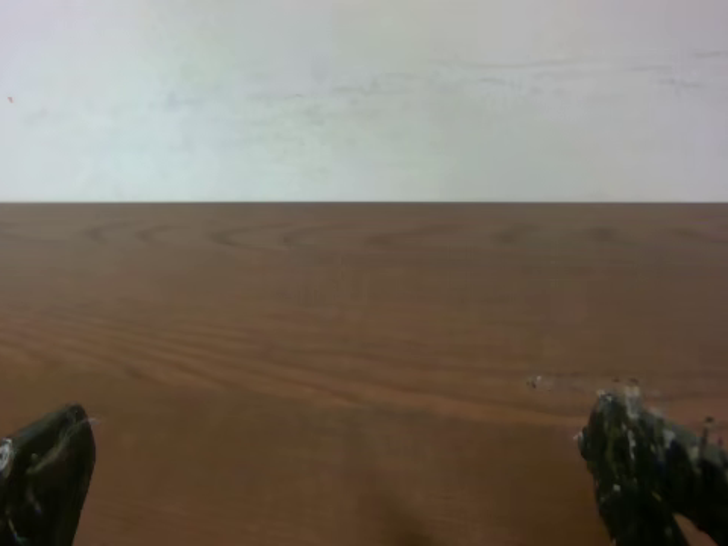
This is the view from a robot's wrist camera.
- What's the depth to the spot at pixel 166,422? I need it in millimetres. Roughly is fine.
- Close to 335 millimeters.
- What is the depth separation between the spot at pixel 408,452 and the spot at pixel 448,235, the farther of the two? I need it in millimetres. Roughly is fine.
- About 237 millimeters.
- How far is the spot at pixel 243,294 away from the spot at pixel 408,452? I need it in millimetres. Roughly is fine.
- Best guess: 239 millimeters.
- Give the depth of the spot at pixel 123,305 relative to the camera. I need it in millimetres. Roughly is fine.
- Roughly 472 millimeters.
